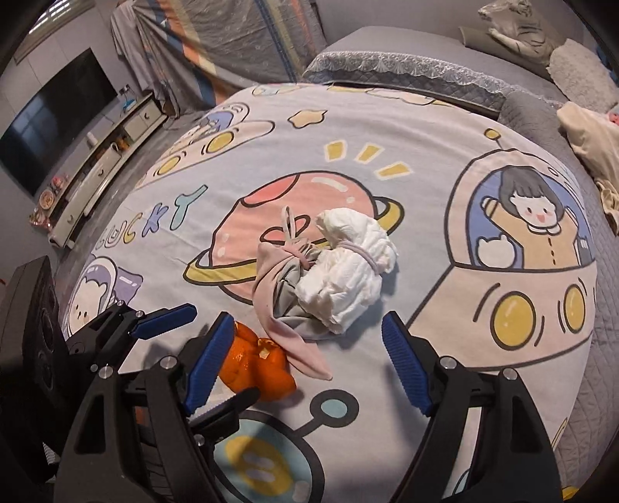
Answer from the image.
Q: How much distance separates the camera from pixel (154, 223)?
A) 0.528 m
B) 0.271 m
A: B)
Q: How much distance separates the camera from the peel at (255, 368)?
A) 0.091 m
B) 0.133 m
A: B)
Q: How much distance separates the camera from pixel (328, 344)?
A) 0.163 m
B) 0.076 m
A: A)
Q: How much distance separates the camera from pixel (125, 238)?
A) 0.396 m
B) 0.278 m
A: B)
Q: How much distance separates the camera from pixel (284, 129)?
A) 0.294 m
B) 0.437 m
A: A)
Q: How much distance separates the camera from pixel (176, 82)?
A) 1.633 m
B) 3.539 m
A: A)
